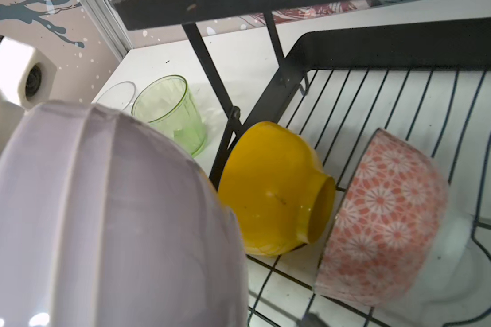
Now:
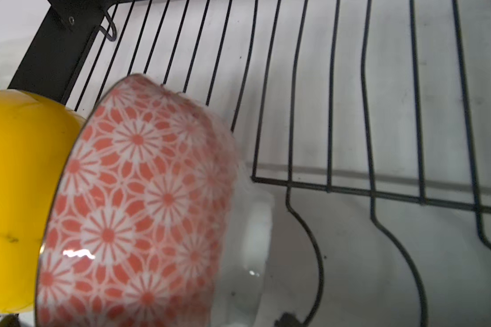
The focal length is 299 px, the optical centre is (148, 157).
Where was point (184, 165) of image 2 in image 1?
[423, 178]
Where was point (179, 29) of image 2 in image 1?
[376, 96]
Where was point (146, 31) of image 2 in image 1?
[344, 93]
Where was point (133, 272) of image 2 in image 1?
[392, 220]
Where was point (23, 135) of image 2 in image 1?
[293, 148]
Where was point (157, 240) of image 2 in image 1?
[407, 208]
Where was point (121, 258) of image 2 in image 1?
[386, 212]
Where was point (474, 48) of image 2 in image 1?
out of view
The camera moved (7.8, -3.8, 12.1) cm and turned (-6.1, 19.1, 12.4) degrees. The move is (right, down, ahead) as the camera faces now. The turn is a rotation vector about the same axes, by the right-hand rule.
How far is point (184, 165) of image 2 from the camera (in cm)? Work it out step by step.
In image 1: (423, 178)
Lens distortion: small
Corrected for the turn = (423, 178) rotated by (6.1, -19.1, -12.4) degrees = (275, 106)
Disparity in x = 275 - 184 = 91 px
Pixels from centre = 275 - 148 = 127 px
Depth = (focal length * move right - pixels from centre * move ahead) / disparity = (299 * 7.8 - 127 * 12.1) / 91 = (2332.2 - 1536.7) / 91 = 795.5 / 91 = 8.7 cm
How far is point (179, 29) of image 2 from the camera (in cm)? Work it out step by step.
In image 1: (376, 96)
Lens distortion: small, but non-square pixels can throw off triangulation
Estimated depth: about 24.4 cm
